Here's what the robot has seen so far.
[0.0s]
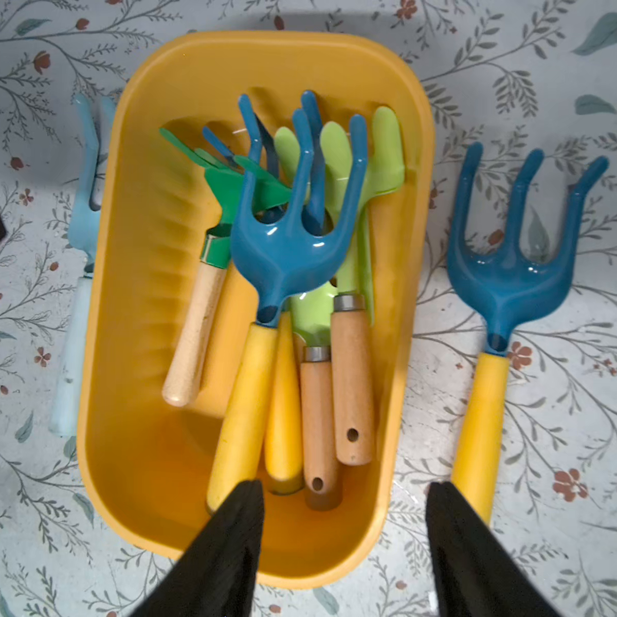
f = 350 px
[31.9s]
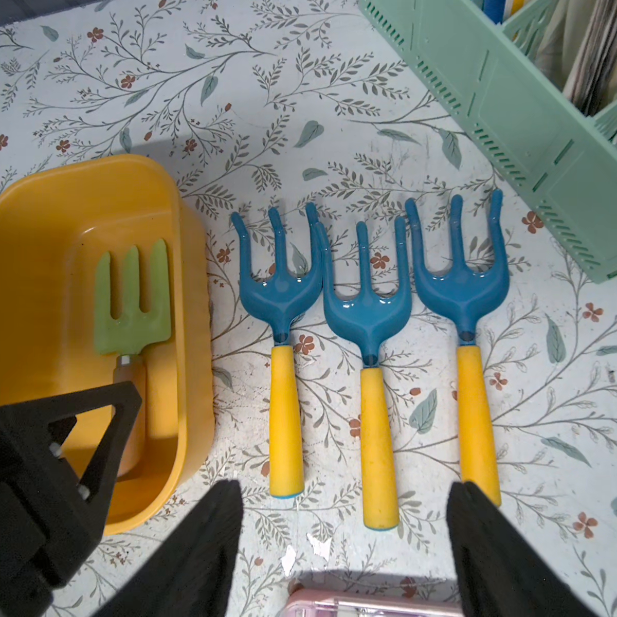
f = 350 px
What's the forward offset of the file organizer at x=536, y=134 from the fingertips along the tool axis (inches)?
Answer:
I'd say 8.0 inches.
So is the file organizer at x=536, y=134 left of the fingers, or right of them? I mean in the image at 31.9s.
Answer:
The file organizer at x=536, y=134? right.
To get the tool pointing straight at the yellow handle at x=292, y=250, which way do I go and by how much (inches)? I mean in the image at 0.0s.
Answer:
That's 1.4 inches to the left and 0.9 inches up.
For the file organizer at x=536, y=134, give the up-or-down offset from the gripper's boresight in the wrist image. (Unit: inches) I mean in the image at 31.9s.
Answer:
Just 3.1 inches up.
